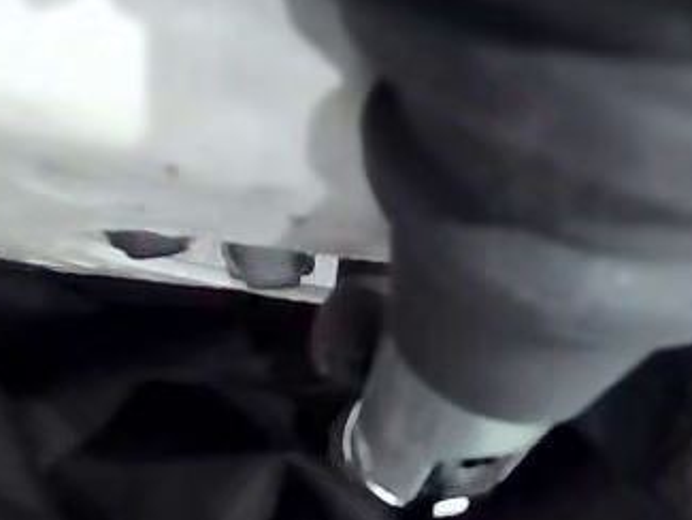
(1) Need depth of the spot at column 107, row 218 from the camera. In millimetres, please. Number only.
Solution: 94
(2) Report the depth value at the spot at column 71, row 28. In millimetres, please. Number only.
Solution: 54
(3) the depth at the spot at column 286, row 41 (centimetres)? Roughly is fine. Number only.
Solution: 6
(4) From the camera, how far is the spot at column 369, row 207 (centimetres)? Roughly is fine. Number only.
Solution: 7
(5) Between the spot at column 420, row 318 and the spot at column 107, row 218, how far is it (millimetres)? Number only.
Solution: 52
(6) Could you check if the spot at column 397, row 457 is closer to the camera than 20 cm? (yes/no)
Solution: Yes.
